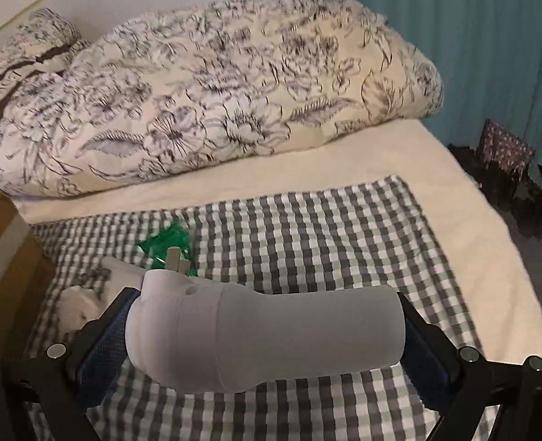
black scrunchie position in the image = not found
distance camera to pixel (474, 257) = 26.8 cm
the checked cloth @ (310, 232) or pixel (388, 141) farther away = pixel (388, 141)
